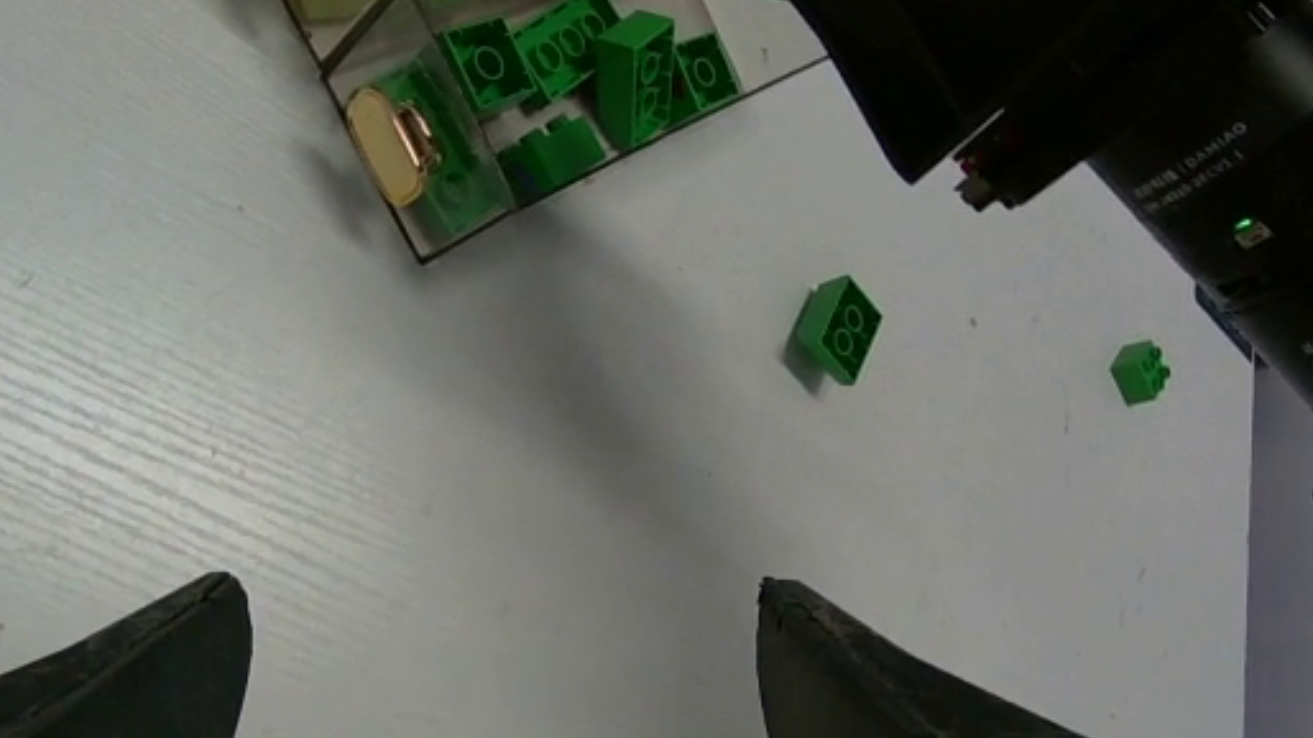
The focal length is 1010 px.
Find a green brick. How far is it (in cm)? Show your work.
Pixel: (836, 330)
Opposite edges: (802, 309), (873, 344)
Span in pixels = √((873 − 802)² + (344 − 309)²) = 79 px
Actual span ≈ 4.1 cm
Distance from the camera = focal length × actual span ÷ span in pixels = 1010 × 4.1 ÷ 79 = 52.4 cm
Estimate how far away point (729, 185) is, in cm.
48.8
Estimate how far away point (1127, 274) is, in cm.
72.5
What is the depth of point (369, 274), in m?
0.370
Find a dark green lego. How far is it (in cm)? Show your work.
Pixel: (558, 42)
Opposite edges: (545, 14), (585, 79)
Span in pixels = √((585 − 545)² + (79 − 14)²) = 76 px
Actual span ≈ 3.1 cm
Distance from the camera = focal length × actual span ÷ span in pixels = 1010 × 3.1 ÷ 76 = 41.2 cm
